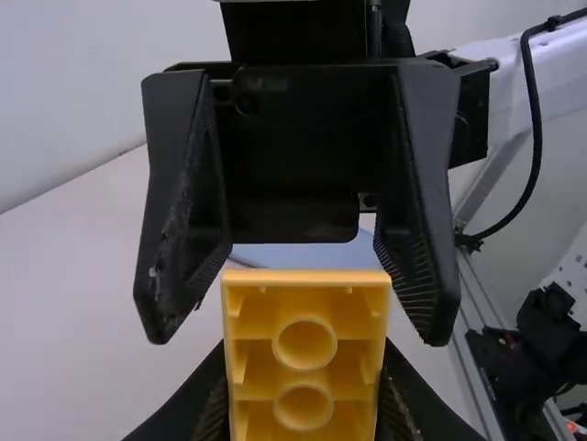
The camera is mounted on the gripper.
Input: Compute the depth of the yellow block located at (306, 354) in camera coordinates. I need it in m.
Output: 0.078 metres
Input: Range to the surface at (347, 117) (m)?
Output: 0.124 metres
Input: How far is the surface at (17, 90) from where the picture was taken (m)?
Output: 0.446 metres
